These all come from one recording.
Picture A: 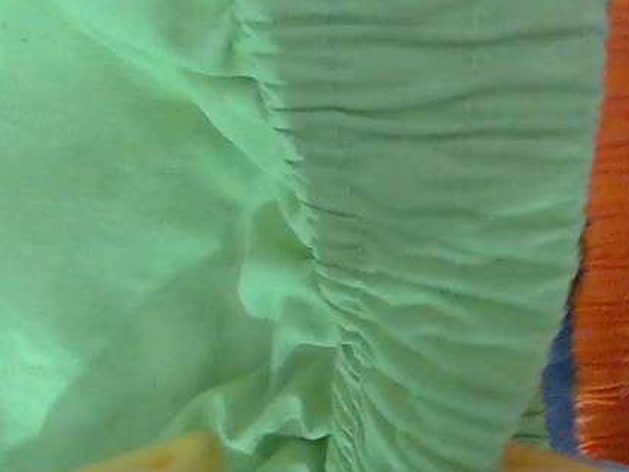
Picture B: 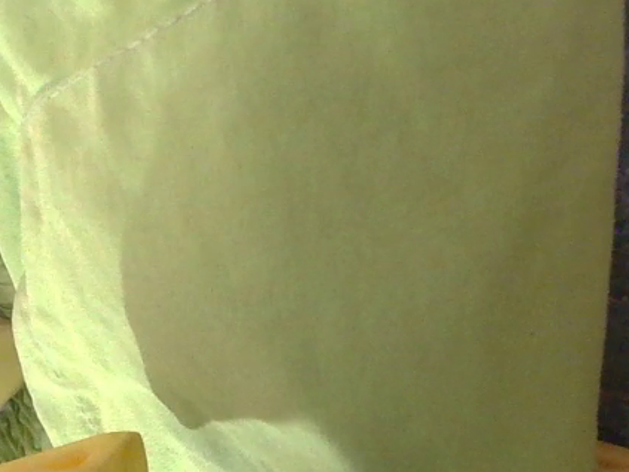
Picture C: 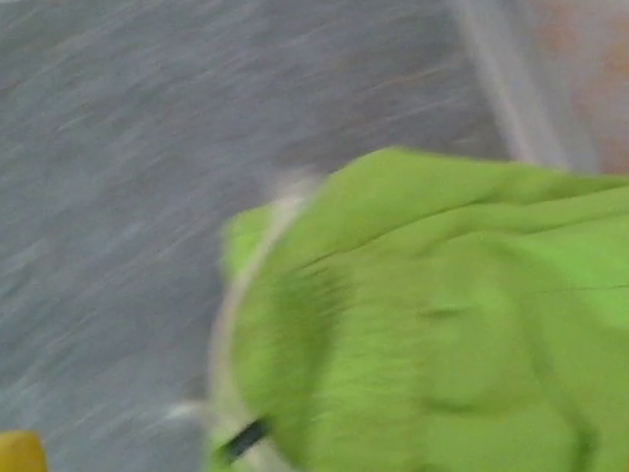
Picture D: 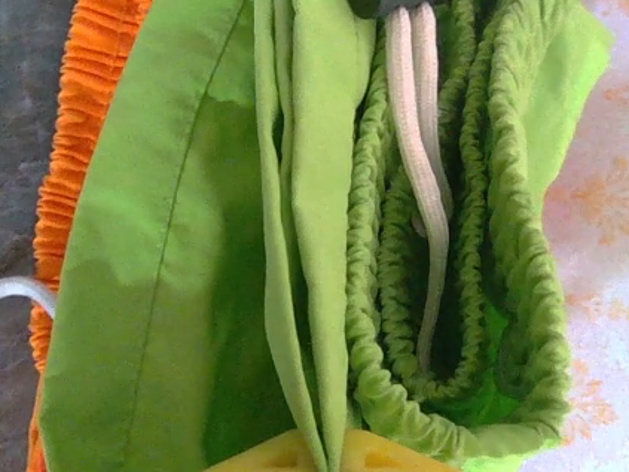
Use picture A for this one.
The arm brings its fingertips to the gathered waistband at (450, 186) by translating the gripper 1.4 centimetres right, 4.7 centimetres up and 0.0 centimetres forward.
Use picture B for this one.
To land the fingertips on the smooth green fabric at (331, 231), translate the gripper 0.1 centimetres left, 4.1 centimetres up and 0.2 centimetres back.
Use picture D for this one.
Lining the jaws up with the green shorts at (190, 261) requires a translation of 2.6 centimetres left and 2.4 centimetres up.
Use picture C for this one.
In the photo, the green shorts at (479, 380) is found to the right of the gripper.
